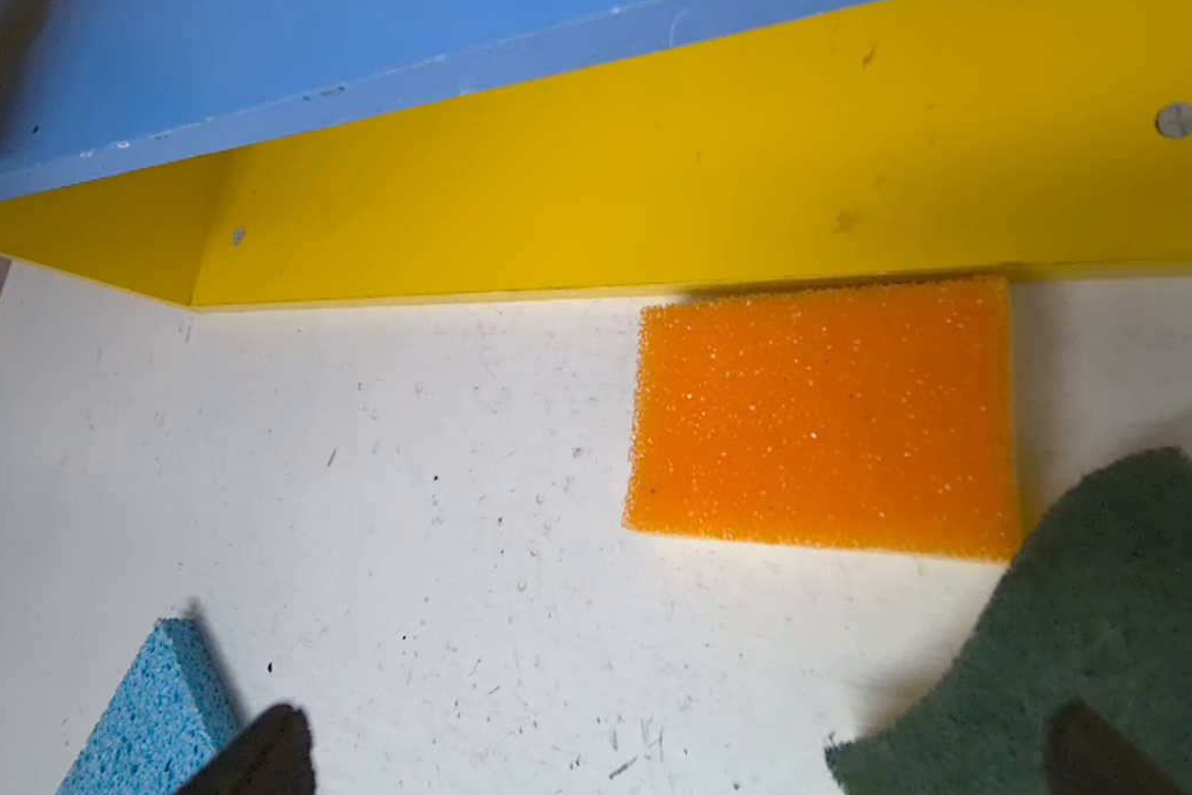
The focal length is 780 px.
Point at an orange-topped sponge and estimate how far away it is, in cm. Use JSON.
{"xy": [824, 420], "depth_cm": 22.2}
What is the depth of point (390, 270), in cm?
35.1
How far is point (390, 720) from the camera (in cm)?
29.7
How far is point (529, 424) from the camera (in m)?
0.301
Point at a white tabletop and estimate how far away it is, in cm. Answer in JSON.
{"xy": [470, 576], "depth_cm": 29.5}
